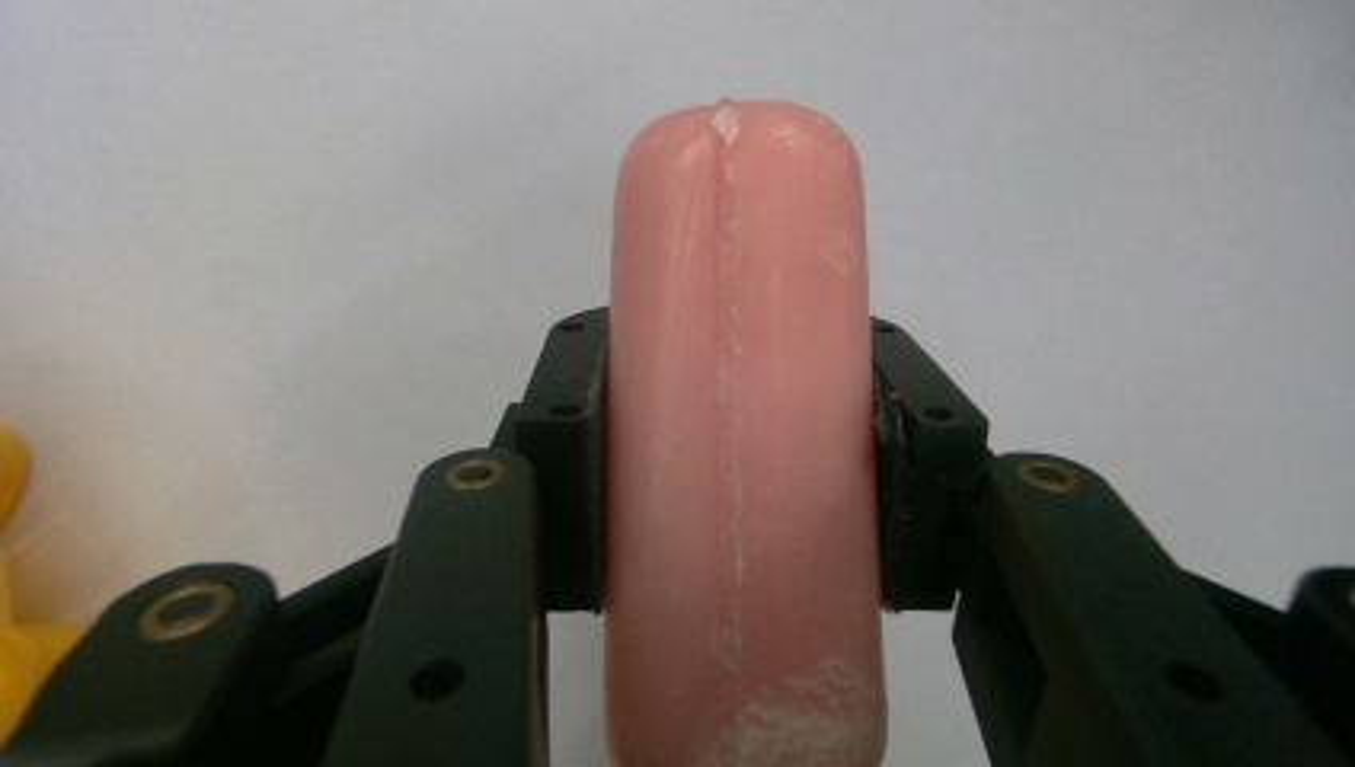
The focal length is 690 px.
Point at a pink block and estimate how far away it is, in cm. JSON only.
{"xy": [746, 675], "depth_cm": 7.6}
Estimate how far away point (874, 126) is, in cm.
22.5
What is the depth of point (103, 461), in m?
0.18
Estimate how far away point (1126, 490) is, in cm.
19.4
